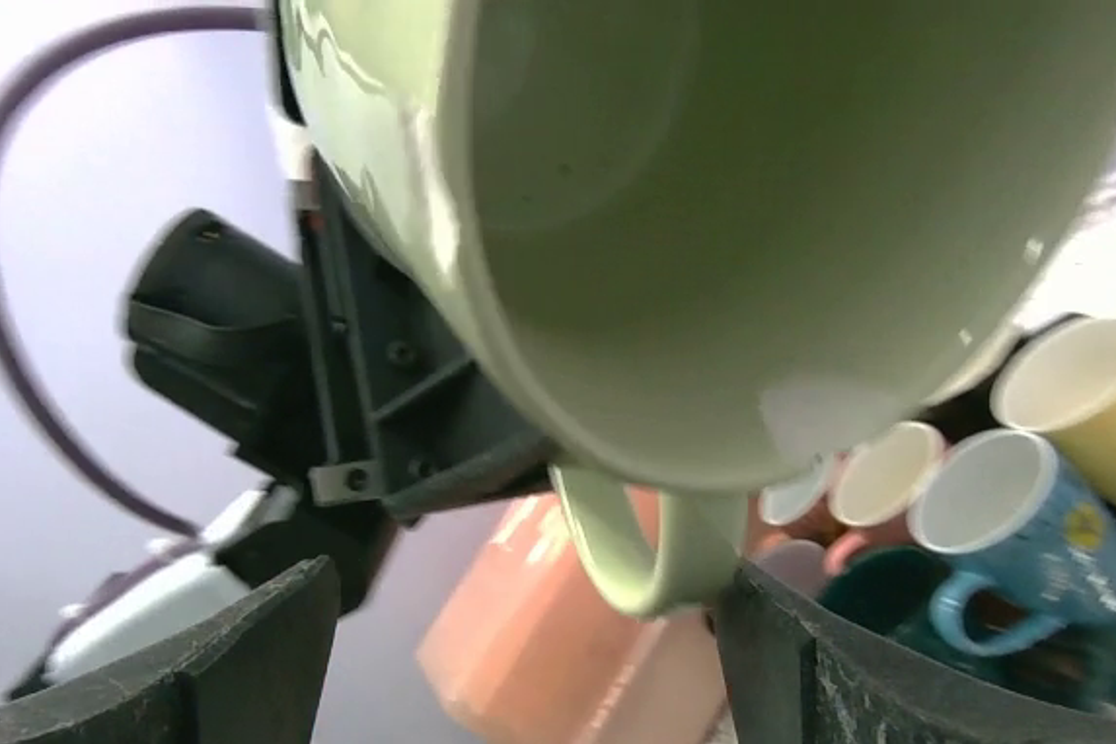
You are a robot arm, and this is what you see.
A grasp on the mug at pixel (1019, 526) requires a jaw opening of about 8.5 cm.
